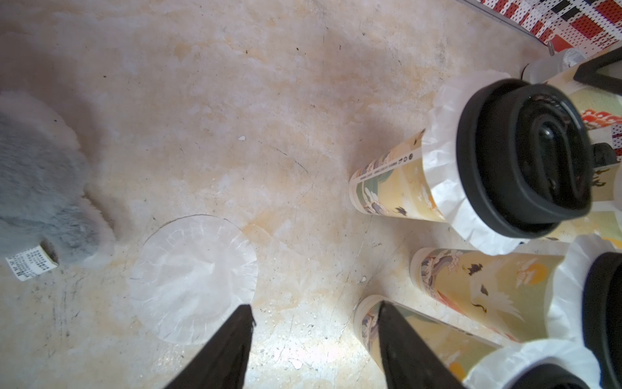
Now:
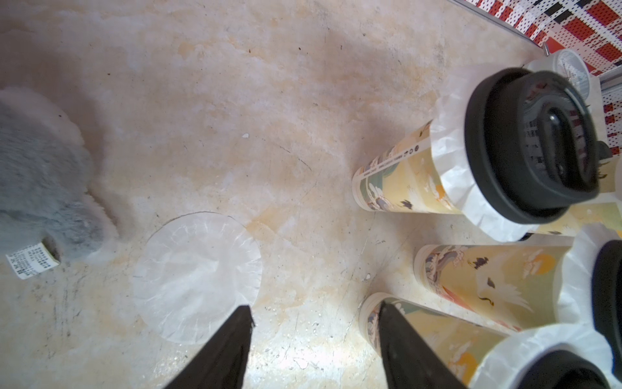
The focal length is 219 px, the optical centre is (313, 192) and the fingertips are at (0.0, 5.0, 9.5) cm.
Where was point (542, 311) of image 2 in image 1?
[533, 321]
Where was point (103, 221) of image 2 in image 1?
[100, 225]
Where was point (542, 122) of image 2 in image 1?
[535, 137]
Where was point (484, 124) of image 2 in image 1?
[476, 138]
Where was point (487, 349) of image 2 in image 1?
[474, 360]
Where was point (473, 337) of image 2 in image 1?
[462, 347]
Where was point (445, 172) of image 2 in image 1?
[436, 186]
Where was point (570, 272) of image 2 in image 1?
[561, 284]
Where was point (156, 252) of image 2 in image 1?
[152, 255]
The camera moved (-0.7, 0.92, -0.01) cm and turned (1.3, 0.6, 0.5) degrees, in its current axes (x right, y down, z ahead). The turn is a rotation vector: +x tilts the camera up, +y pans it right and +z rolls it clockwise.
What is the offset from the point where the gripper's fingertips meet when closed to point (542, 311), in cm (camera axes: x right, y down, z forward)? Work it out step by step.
Match in image 1: (533, 321)
Lens distortion: small
Corrected for the turn = (533, 321) rotated by (-1.3, -0.6, -0.5) degrees = (533, 324)
Parallax in y = 324 - 311 = 13 px
Pixels from centre = 324 - 192 = 132 px
Depth = (focal length · move down - pixels from centre · move ahead) / parallax = (219 · 0.92 - 132 · (-0.01)) / 13 = (201.48 - (-1.32)) / 13 = 202.8 / 13 = 15.6 cm
Right of the camera ≈ 16.3 cm
Down from the camera ≈ 8.0 cm
Offset = (right, down, depth) - fingertips = (16.3, 8.0, 15.6) - (0.0, 5.0, 9.5) = (16.3, 3.0, 6.1) cm
Between the fingers? no
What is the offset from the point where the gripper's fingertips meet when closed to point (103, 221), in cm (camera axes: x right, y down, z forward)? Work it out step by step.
Match in image 1: (100, 225)
Lens distortion: small
Corrected for the turn = (100, 225) rotated by (-1.3, -0.6, -0.5) degrees = (95, 232)
Parallax in y = 232 - 221 = 11 px
Pixels from centre = 232 - 192 = 40 px
Depth = (focal length · move down - pixels from centre · move ahead) / parallax = (219 · 0.92 - 40 · (-0.01)) / 11 = (201.48 - (-0.4)) / 11 = 201.88 / 11 = 18.4 cm
Right of the camera = (x - centre x) · depth / focal length = (103 - 313) · 18.4 / 219 = -17.6 cm
Down from the camera = (y - centre y) · depth / focal length = (221 - 192) · 18.4 / 219 = 2.4 cm
Offset = (right, down, depth) - fingertips = (-17.6, 2.4, 18.4) - (0.0, 5.0, 9.5) = (-17.6, -2.6, 8.9) cm
Between the fingers? no
